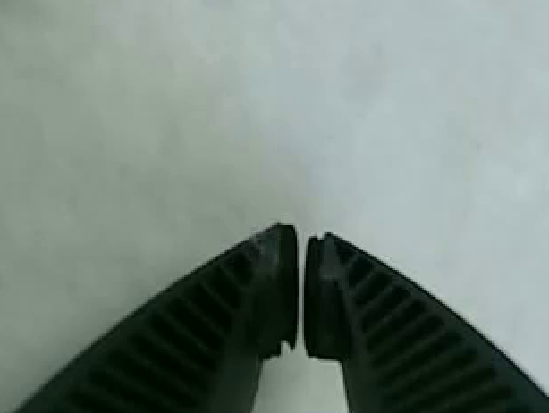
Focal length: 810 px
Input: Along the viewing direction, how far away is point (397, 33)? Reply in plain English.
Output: From the lens, point (397, 33) is about 14.2 centimeters away.
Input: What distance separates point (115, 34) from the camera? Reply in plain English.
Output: Point (115, 34) is at a depth of 14.7 centimeters.
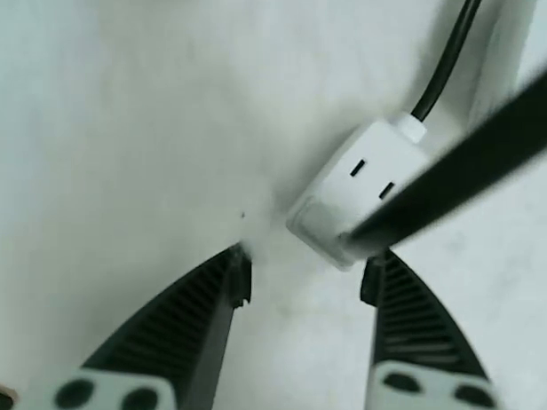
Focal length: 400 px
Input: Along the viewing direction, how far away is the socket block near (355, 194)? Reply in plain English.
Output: From the lens, the socket block near (355, 194) is about 14.1 centimeters away.
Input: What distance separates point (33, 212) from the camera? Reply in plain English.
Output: Point (33, 212) is at a depth of 17.9 centimeters.
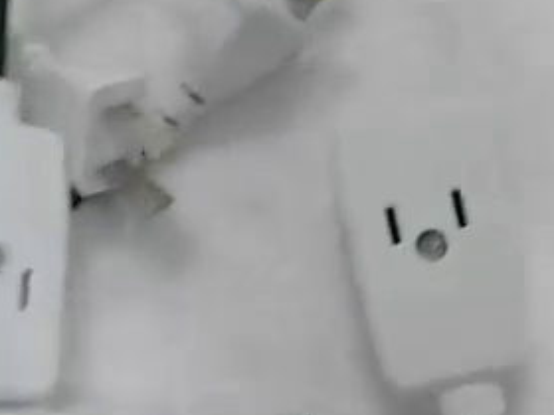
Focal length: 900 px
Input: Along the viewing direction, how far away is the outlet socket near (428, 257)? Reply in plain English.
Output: From the lens, the outlet socket near (428, 257) is about 16.1 centimeters away.
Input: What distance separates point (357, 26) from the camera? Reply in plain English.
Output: Point (357, 26) is at a depth of 16.5 centimeters.
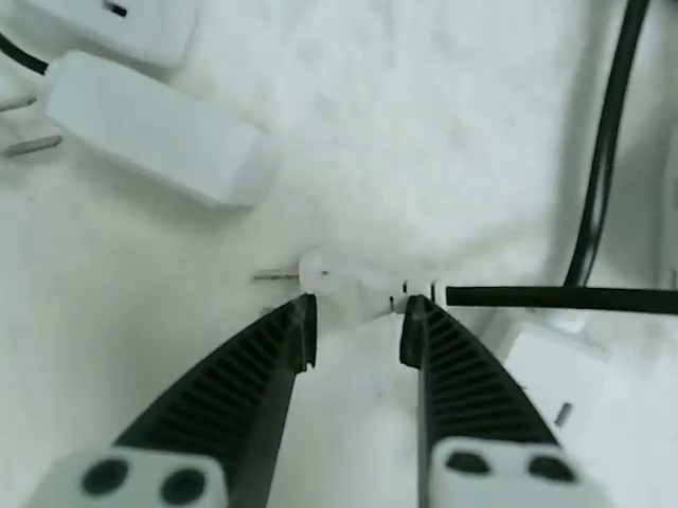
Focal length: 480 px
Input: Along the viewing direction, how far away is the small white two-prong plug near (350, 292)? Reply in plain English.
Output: From the lens, the small white two-prong plug near (350, 292) is about 14.7 centimeters away.
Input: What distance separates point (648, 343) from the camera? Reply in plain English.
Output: Point (648, 343) is at a depth of 13.1 centimeters.
